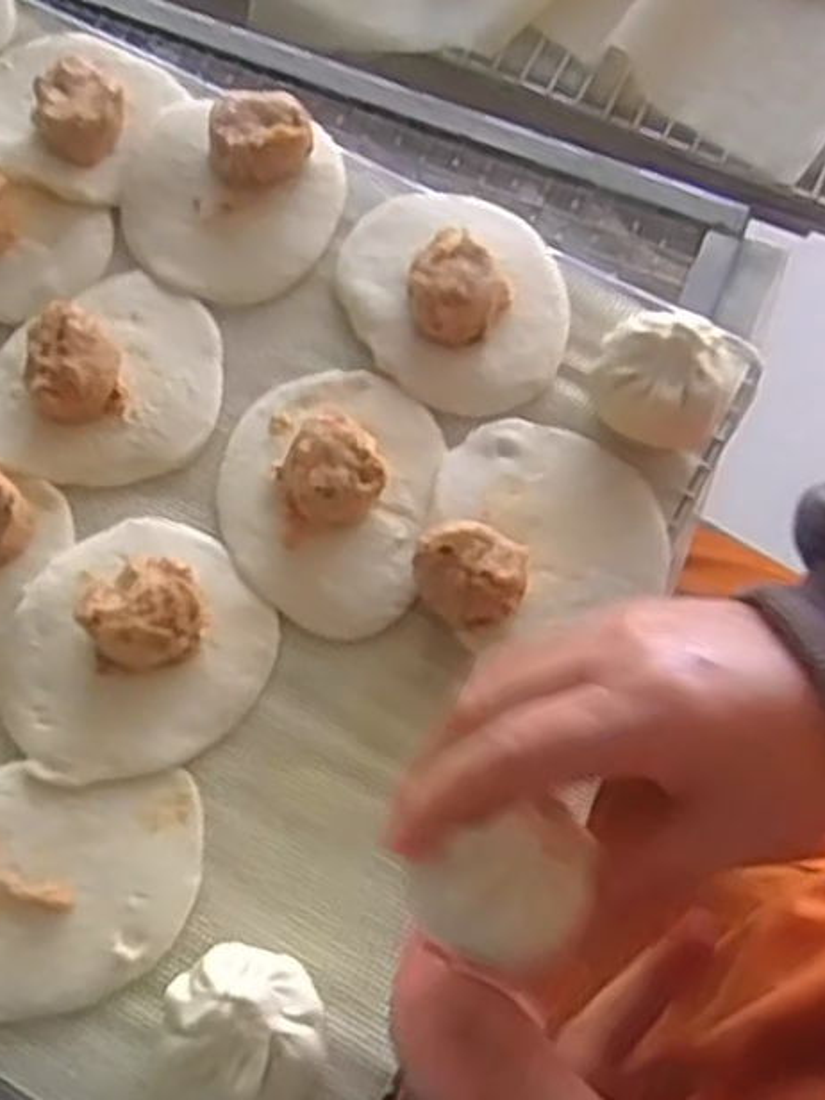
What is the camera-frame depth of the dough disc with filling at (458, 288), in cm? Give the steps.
Edges: (337, 298), (570, 300)
True size parallel to the image plane ≈ 9.3 cm
Size in pixels = sqrt((570 - 337)^2 + (300 - 298)^2) = 233 px
Focal length ≈ 1250 px
Depth = focal length * true size / size in pixels = 1250 * 9.3 / 233 = 49.9 cm
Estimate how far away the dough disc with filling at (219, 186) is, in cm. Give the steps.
Edges: (119, 197), (347, 197)
True size parallel to the image plane ≈ 9.4 cm
Size in pixels = 347 - 119 = 228 px
Depth = focal length * true size / size in pixels = 1250 * 9.4 / 228 = 51.5 cm
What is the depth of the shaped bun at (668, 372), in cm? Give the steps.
Edges: (600, 344), (732, 404)
True size parallel to the image plane ≈ 5.5 cm
Size in pixels = sqrt((732 - 600)^2 + (404 - 344)^2) = 145 px
Depth = focal length * true size / size in pixels = 1250 * 5.5 / 145 = 47.4 cm
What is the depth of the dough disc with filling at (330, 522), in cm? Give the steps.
Edges: (333, 370), (333, 640)
True size parallel to the image plane ≈ 10.1 cm
Size in pixels = 640 - 370 = 270 px
Depth = focal length * true size / size in pixels = 1250 * 10.1 / 270 = 46.8 cm
